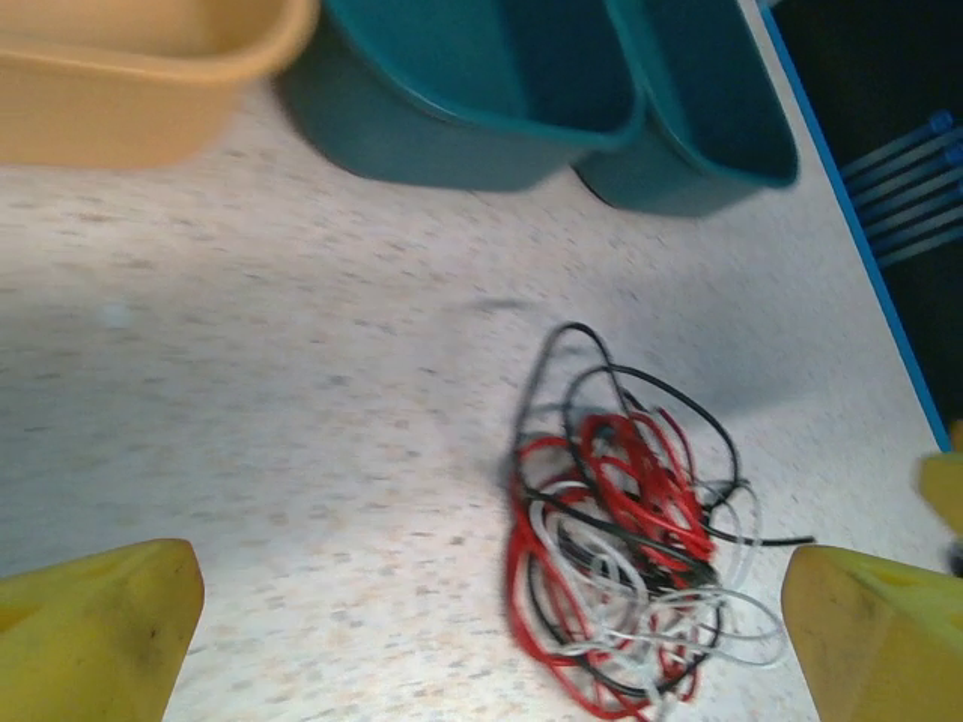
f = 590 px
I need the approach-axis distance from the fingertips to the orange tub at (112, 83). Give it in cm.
About 8.4 cm along the axis.
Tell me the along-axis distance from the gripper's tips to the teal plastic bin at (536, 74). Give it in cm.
Roughly 28.6 cm ahead of the tips.
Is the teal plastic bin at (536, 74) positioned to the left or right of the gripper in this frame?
Right!
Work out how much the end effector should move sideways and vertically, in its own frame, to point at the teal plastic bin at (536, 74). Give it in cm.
Go 2.3 cm right and 6.7 cm up.
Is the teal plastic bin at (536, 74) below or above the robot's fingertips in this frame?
In the frame, the teal plastic bin at (536, 74) is above the robot's fingertips.
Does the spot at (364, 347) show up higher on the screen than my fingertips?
Yes.
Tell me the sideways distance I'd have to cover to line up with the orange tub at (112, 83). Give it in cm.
It's 9.1 cm left.
